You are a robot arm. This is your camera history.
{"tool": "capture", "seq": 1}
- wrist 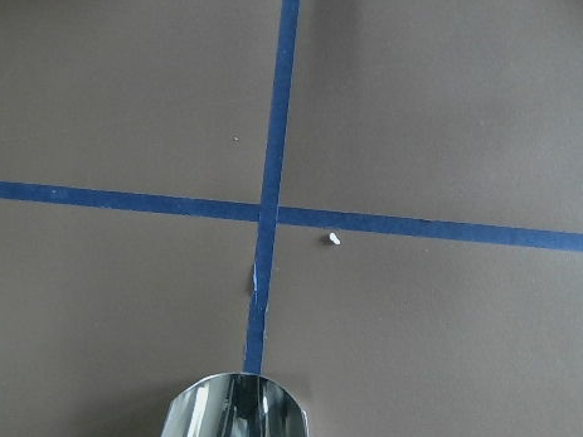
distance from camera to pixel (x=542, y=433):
313 mm.
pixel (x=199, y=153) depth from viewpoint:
335 mm.
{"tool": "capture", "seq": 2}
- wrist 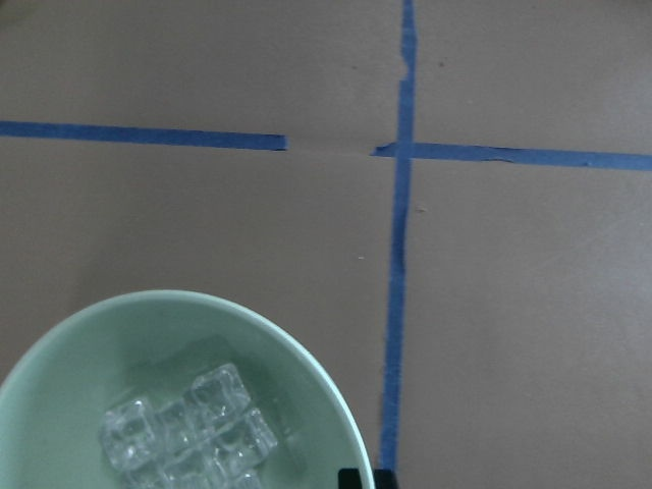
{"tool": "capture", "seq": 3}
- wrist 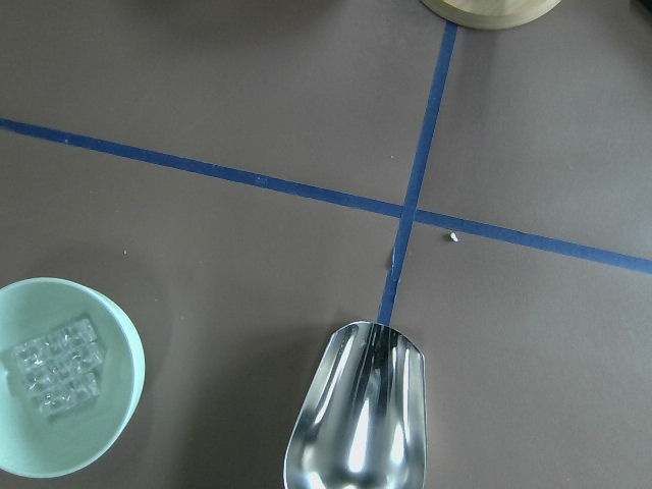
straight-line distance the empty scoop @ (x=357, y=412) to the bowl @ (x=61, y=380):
232 mm.
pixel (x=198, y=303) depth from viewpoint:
378 mm.
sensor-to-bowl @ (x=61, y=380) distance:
368 mm.
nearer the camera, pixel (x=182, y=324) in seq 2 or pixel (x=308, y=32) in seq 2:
Pixel (x=182, y=324) in seq 2.
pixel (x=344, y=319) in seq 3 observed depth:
371 mm.
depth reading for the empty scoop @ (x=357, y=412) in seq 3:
341 mm.
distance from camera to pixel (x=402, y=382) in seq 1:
318 mm.
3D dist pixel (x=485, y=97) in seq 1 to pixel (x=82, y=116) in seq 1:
232 mm.
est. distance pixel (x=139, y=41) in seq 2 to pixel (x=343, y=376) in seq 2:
248 mm.
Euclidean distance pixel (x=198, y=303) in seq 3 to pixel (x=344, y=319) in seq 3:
118 mm.
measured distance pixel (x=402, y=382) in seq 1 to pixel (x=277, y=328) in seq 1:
75 mm.
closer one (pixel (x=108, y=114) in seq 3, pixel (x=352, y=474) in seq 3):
Pixel (x=352, y=474) in seq 3.
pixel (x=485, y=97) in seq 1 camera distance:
334 mm.
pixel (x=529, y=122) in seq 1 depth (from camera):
332 mm.
